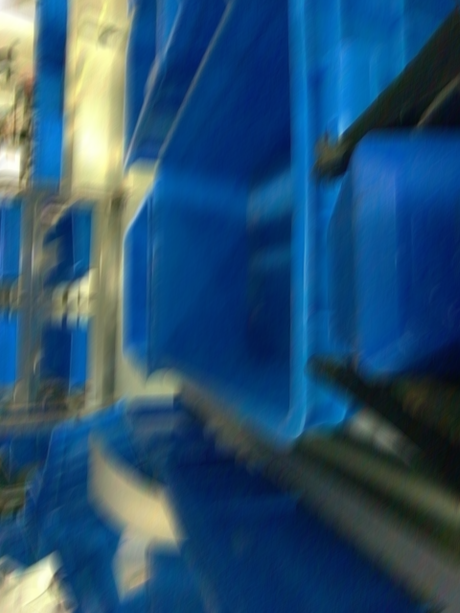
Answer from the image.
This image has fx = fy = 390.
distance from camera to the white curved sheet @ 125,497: 525 millimeters
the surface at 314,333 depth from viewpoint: 198 millimeters
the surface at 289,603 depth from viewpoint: 303 millimeters
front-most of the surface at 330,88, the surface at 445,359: The surface at 445,359
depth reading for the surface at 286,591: 318 millimeters
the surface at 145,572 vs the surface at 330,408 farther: The surface at 145,572
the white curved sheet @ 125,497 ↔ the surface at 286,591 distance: 287 millimeters
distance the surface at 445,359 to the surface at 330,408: 154 millimeters
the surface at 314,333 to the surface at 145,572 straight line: 618 millimeters
